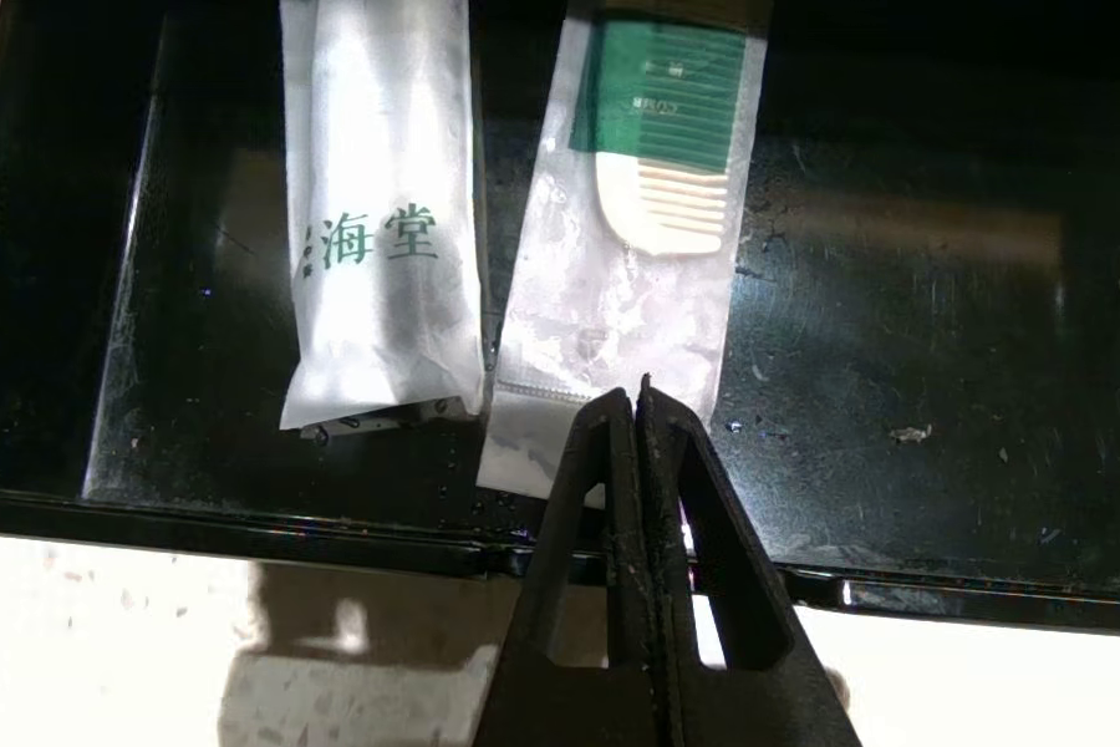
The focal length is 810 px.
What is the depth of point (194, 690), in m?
0.144
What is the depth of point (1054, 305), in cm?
16.0
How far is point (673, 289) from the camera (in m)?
0.147
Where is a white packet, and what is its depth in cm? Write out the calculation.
Location: (619, 296)
Edges: (523, 228), (733, 262)
Size in pixels = √((733 − 523)² + (262 − 228)²) = 213 px
Physical size ≈ 3.9 cm
Distance from the camera = focal length × physical size / size in pixels = 810 × 3.9 / 213 = 14.8 cm
